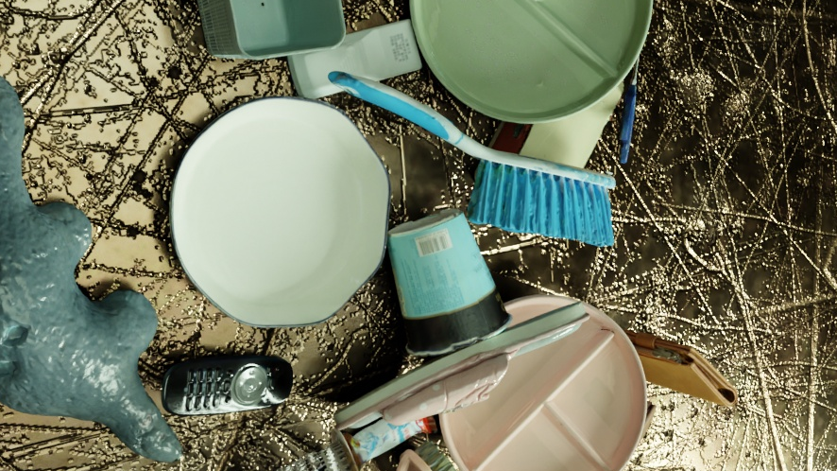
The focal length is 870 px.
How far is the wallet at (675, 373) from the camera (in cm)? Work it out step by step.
Edges: (626, 331), (736, 403)
Actual size ≈ 15.1 cm
Size in the image = √((736 − 626)² + (403 − 331)²) = 131 px
Depth = focal length × actual size / size in the image = 870 × 15.1 / 131 = 100.3 cm
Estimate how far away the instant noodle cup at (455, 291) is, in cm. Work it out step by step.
Edges: (421, 218), (465, 347)
Actual size ≈ 13.3 cm
Size in the image = √((465 − 421)² + (347 − 218)²) = 136 px
Depth = focal length × actual size / size in the image = 870 × 13.3 / 136 = 85.1 cm
